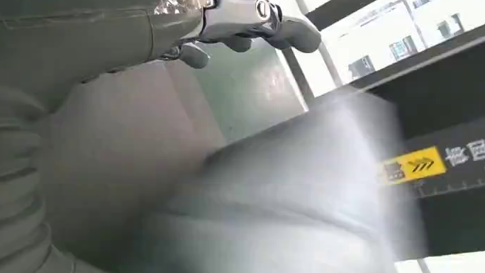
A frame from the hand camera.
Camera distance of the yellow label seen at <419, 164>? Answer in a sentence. The yellow label seen at <419, 164> has a depth from the camera of 9 inches.
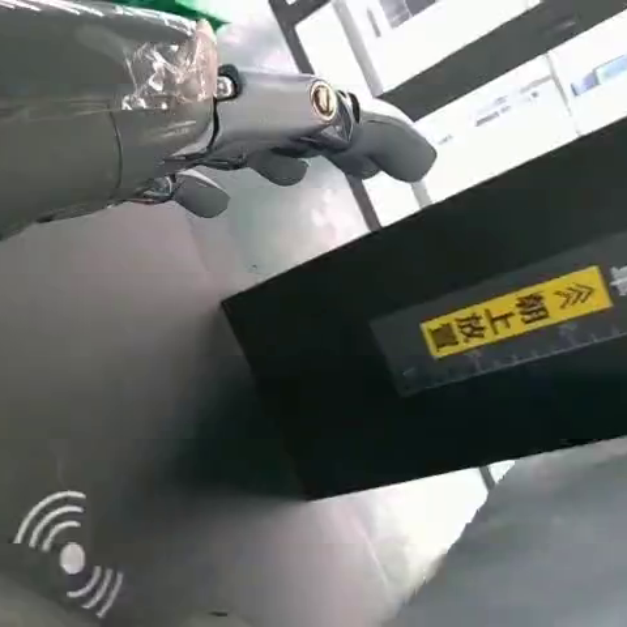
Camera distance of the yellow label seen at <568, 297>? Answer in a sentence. The yellow label seen at <568, 297> has a depth from the camera of 11 inches.
